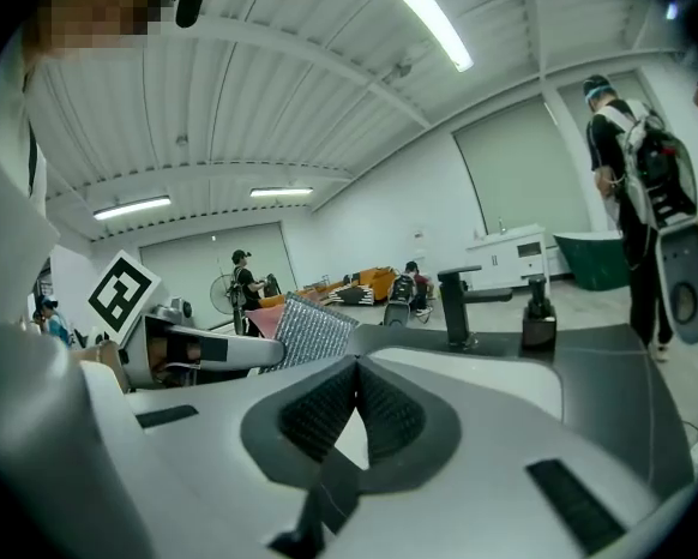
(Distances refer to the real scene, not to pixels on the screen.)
What is the direct line distance between the spot at 368,274 and the spot at 473,149? A rough figure will do.
2.9 m
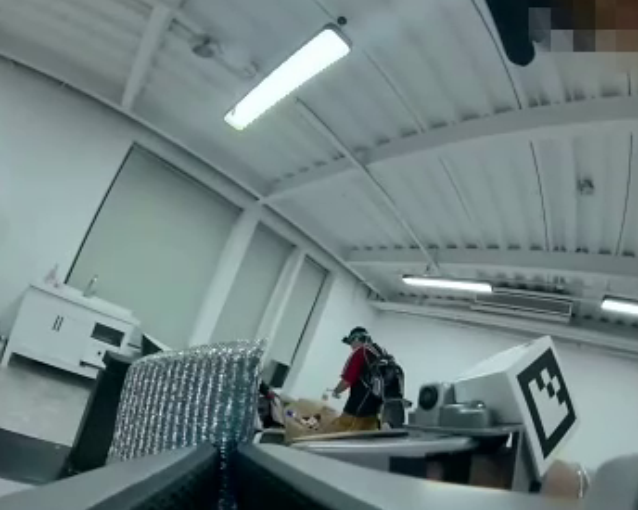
What is the direct line distance between the spot at 332,123 and the spot at 381,221? A rough figure will do.
1.5 m
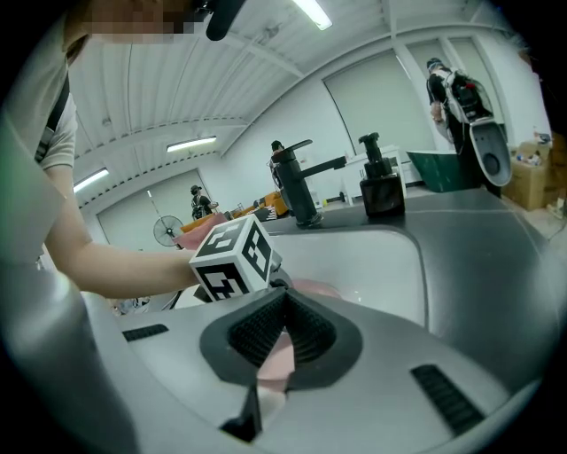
What is the direct line distance between the spot at 213,160 and the spot at 283,114? A rough figure will do.
2.9 m
